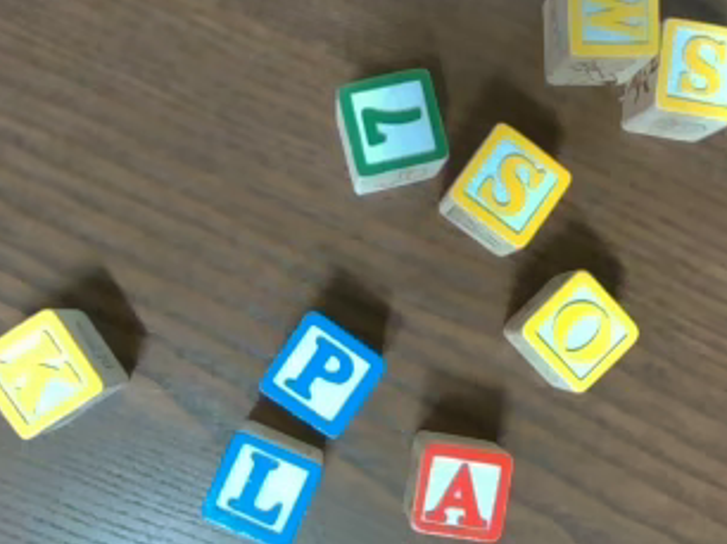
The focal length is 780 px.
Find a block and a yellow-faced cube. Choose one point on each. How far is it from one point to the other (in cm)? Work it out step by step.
Block: at (51, 371), depth ≈ 23.4 cm
Yellow-faced cube: at (573, 331), depth ≈ 24.9 cm
Gap across the image ≈ 16.3 cm
Depth gap = 24.9 - 23.4 = 1.5 cm
Distance = √(gap across the image² + depth gap²) = √(16.3² + 1.5²) = 16.4 cm
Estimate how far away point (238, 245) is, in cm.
26.7
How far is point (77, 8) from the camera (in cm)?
25.9
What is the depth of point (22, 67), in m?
0.258
